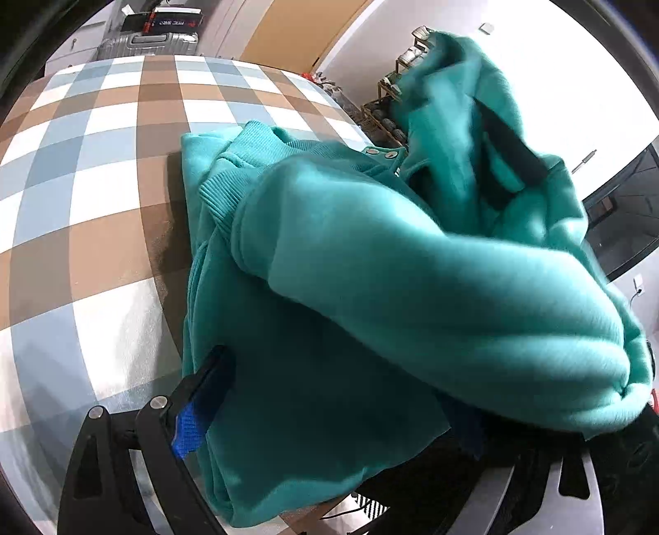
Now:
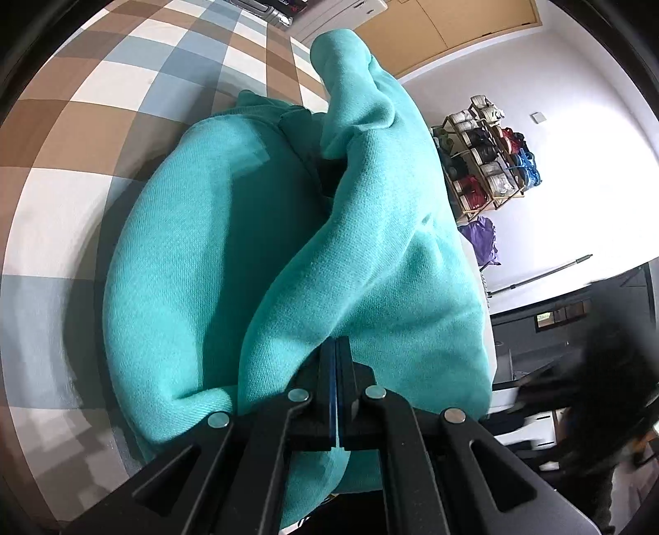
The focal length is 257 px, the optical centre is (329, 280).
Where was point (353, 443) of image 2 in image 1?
moved
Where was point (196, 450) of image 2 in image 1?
on the gripper
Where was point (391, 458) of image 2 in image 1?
on the gripper
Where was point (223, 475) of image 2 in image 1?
on the gripper
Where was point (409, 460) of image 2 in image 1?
on the gripper
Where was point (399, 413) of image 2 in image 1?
on the gripper
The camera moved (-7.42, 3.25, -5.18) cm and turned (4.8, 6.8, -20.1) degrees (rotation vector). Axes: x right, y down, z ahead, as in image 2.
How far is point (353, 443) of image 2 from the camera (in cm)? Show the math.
In image 1: it moved, so can't triangulate
Depth: about 6.6 cm
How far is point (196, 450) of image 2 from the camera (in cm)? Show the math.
In image 1: it moves with the camera, so can't triangulate
Depth: about 5.0 cm
